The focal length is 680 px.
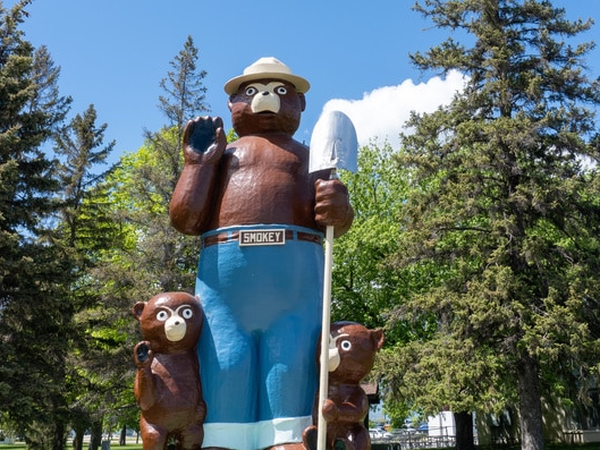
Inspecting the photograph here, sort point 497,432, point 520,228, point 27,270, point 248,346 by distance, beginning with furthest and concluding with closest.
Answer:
point 497,432 > point 520,228 > point 27,270 > point 248,346

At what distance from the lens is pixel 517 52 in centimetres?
1388

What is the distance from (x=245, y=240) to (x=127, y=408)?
9.59 m

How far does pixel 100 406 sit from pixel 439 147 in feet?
29.4

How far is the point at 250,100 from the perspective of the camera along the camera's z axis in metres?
7.61

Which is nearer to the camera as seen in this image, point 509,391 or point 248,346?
point 248,346

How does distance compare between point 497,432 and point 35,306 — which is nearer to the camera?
point 35,306

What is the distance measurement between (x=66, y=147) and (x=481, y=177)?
34.6 ft

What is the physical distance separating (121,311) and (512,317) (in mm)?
8027

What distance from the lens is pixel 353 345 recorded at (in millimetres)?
6618

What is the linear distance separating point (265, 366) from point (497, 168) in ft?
25.9

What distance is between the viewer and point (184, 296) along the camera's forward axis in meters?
6.79

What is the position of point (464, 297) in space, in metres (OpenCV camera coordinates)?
(2.92, 1.30, 12.20)

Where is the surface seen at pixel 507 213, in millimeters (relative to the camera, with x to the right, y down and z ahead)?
(3910, -208, 13042)

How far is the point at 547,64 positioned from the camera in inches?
536

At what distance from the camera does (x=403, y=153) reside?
45.0 feet

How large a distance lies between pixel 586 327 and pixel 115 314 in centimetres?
936

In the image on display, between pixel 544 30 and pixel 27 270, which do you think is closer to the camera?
pixel 27 270

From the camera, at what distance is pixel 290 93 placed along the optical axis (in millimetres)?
7754

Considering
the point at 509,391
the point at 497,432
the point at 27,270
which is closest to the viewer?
the point at 27,270

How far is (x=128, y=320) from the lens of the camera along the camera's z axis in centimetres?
1465

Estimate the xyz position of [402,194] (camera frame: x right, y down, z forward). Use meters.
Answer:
(3.17, -0.95, 21.42)

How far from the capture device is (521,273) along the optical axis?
12.9 meters
